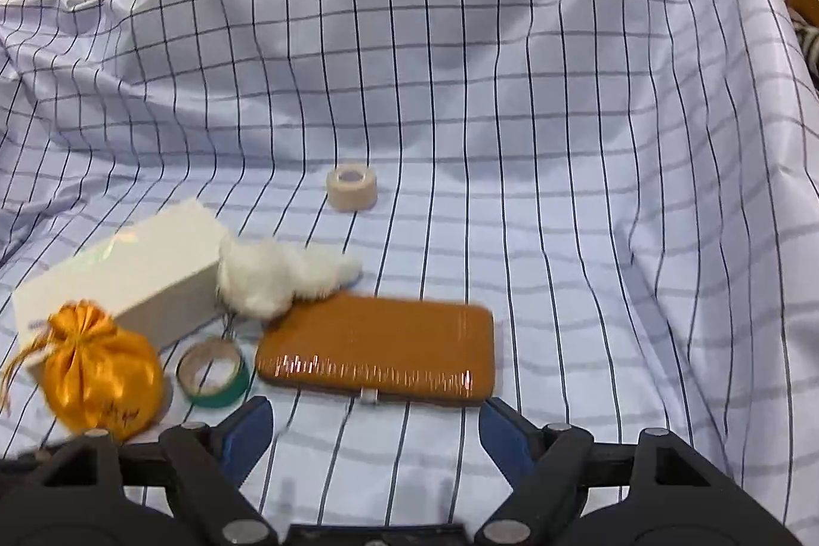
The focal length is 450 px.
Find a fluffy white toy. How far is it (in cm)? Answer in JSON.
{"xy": [263, 275], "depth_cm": 27.6}
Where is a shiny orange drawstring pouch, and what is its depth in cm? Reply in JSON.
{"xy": [100, 378], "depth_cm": 21.6}
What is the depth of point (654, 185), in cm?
32.9
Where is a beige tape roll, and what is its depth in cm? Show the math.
Pixel: (352, 184)
Opposite edges: (327, 187), (376, 187)
Apparent size = 376 - 327 = 49 px
Physical size ≈ 4.6 cm
Depth = focal length * physical size / apparent size = 450 * 4.6 / 49 = 42.2 cm
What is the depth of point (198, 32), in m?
0.372
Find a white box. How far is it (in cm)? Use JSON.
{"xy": [153, 275], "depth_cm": 27.8}
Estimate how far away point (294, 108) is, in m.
0.429
